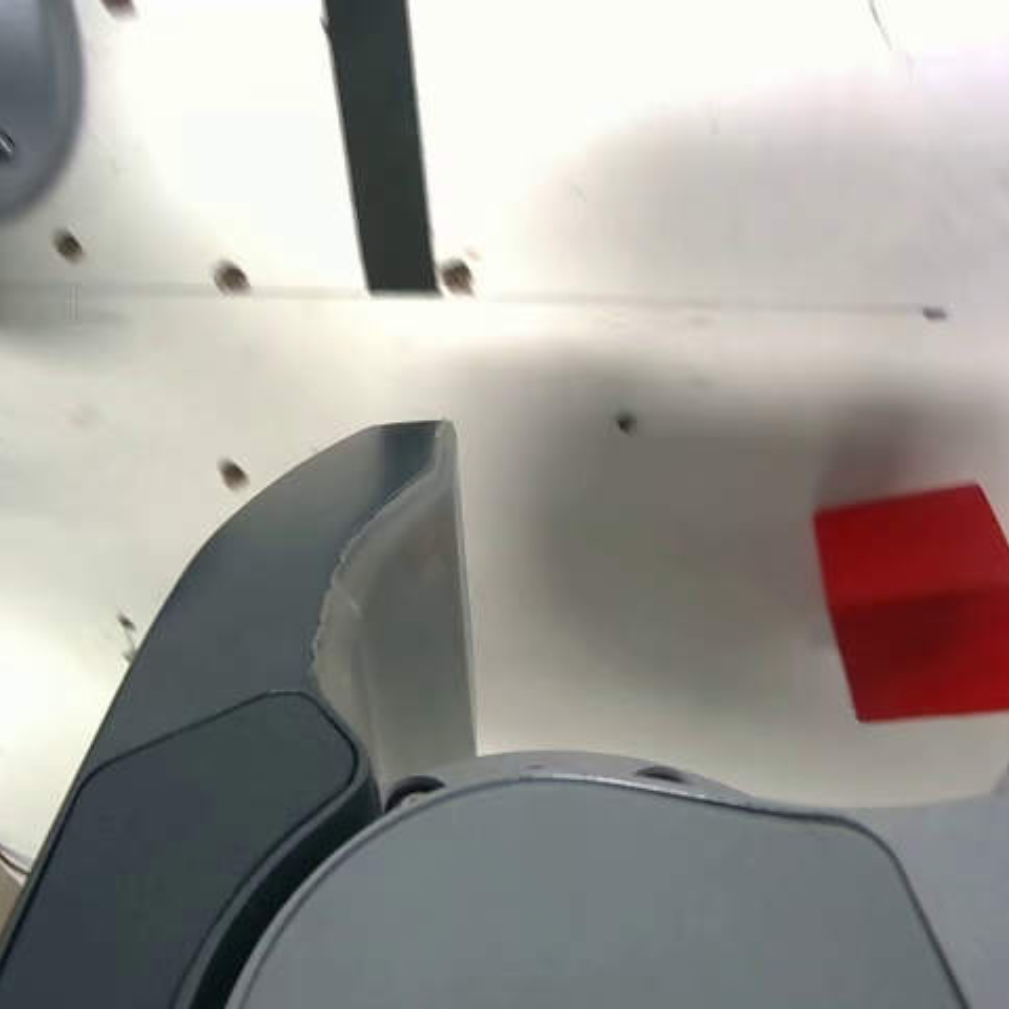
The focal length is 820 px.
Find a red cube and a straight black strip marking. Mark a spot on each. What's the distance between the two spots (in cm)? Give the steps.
Red cube: at (925, 600), depth ≈ 18.0 cm
Straight black strip marking: at (379, 150), depth ≈ 19.6 cm
Difference in the image plane ≈ 16.2 cm
Depth difference = 19.6 − 18.0 = 1.6 cm
Distance = √(difference in the image plane² + depth difference²) = √(16.2² + 1.6²) = 16.3 cm
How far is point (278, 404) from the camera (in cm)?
24.6
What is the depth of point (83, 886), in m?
0.063
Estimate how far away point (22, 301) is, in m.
0.250
